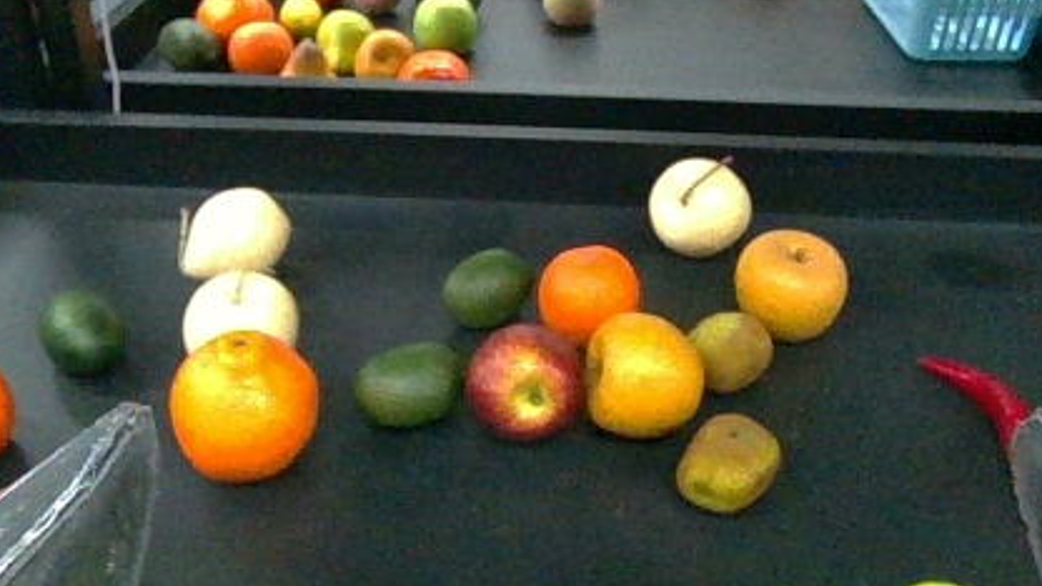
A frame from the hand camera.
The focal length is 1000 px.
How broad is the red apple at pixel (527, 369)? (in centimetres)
Around 7.9 cm.
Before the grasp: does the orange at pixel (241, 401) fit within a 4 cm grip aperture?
No.
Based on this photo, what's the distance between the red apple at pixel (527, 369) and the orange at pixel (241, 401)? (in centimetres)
Around 18.4 cm.
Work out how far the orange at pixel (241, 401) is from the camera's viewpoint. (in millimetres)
Around 621 mm.
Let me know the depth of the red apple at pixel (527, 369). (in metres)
Around 0.663 m.
